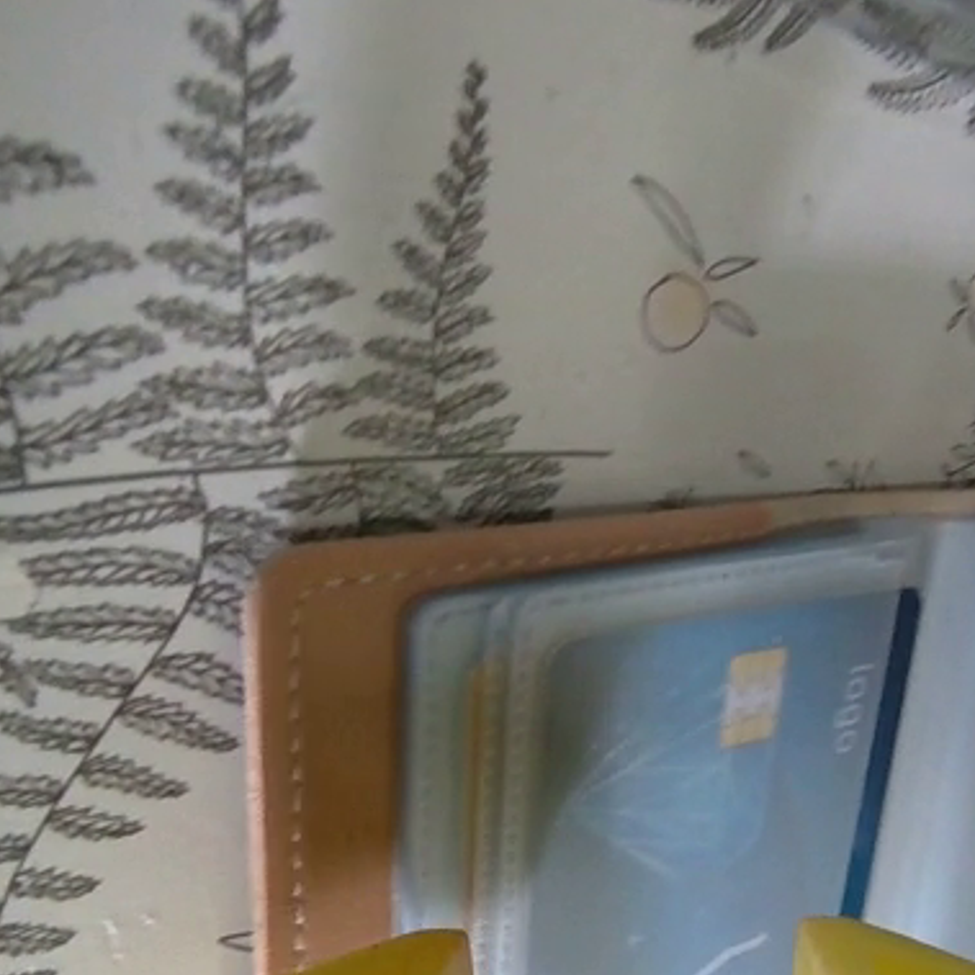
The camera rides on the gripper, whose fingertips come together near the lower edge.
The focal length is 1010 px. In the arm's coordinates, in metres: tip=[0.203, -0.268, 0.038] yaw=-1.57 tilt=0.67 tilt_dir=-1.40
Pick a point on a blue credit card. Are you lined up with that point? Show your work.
Blue credit card: pixel (706, 757)
Where the gripper would land if lowered vertically: (552, 903)
Offset right in the image ≈ 0.020 m
Offset up in the image ≈ 0.011 m
Image right, in the arm's axes = (cos(yaw), sin(yaw)) = (cos(-1.57), sin(-1.57)) = (0.001, -1.000)
Image up, in the arm's axes = (-sin(yaw), cos(yaw)) = (1.000, 0.001)
Move = offset right × image right + offset up × image up = 0.020 × (0.001, -1.000) + 0.011 × (1.000, 0.001) = (0.011, -0.020) m
Target = tip + move = (0.203, -0.268) + (0.011, -0.020) = (0.214, -0.288) m
Distance to move = √(0.011² + (-0.020)²) = 0.023 m
Lined up (within 0.02 m)? 0.023 ≥ 0.02, so no
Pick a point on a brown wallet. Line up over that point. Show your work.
Brown wallet: pixel (330, 605)
Where the gripper would land if lowered vertically: (552, 903)
Offset right in the image ≈ -0.018 m
Offset up in the image ≈ 0.036 m
Image right, in the arm's axes = (cos(yaw), sin(yaw)) = (cos(-1.57), sin(-1.57)) = (0.001, -1.000)
Image up, in the arm's axes = (-sin(yaw), cos(yaw)) = (1.000, 0.001)
Move = offset right × image right + offset up × image up = -0.018 × (0.001, -1.000) + 0.036 × (1.000, 0.001) = (0.036, 0.018) m
Target = tip + move = (0.203, -0.268) + (0.036, 0.018) = (0.239, -0.250) m
Distance to move = √(0.036² + 0.018²) = 0.040 m
Lined up before the move (within 0.02 m)? 0.040 ≥ 0.02, so no
